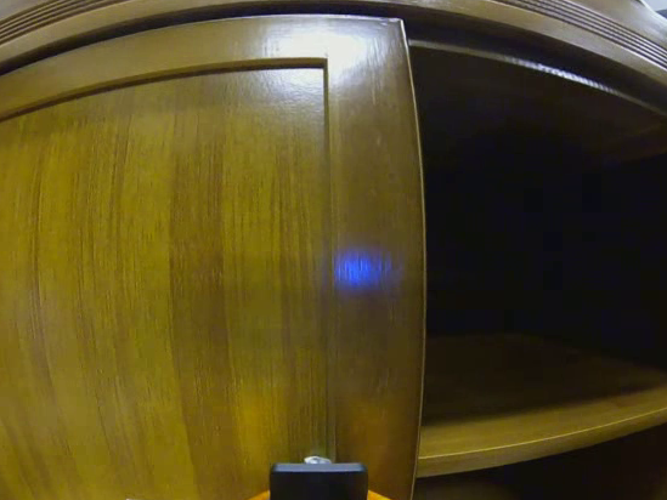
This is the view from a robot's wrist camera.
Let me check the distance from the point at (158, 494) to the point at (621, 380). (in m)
roughly 0.286 m
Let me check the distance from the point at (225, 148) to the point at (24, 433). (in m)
roughly 0.153 m
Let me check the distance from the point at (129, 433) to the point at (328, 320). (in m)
roughly 0.089 m
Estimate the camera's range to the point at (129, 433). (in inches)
roughly 4.5 in
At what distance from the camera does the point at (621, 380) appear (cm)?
roughly 19.9 cm
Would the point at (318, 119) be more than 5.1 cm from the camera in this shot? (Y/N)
Y
